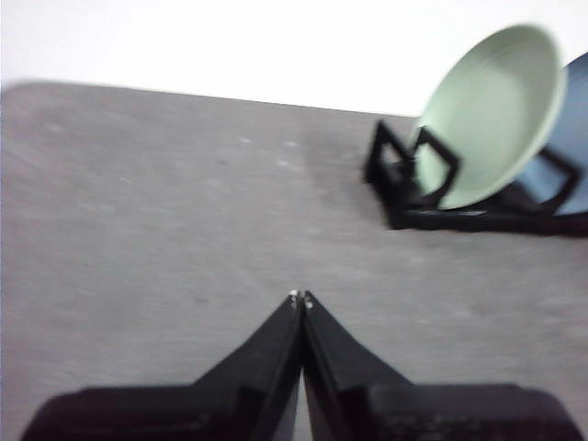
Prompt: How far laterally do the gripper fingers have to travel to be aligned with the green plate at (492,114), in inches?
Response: 8.1 inches right

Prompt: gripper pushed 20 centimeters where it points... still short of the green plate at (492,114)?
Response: yes

